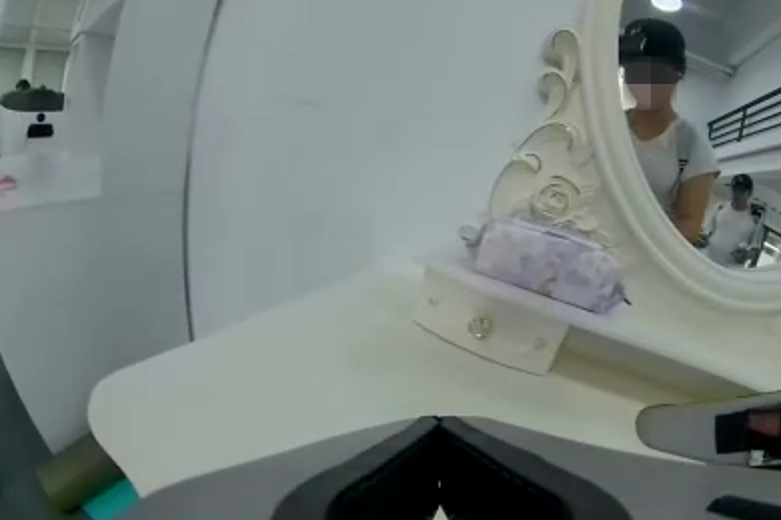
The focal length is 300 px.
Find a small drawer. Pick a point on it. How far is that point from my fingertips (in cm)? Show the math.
Where the fingertips would meet: at (456, 410), depth ≈ 11.0 cm
Small drawer: at (495, 335), depth ≈ 31.9 cm
Forward = object depth - fingertip depth = 31.9 - 11.0 = 20.9 cm
Right of the fingertips ≈ 5.6 cm
Down from the fingertips ≈ 1.6 cm
Total distance = √(forward² + right² + down²) = √(20.9² + 5.6² + 1.6²) = 21.7 cm
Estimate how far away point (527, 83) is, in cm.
36.4
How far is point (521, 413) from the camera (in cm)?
26.0
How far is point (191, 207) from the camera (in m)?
0.723
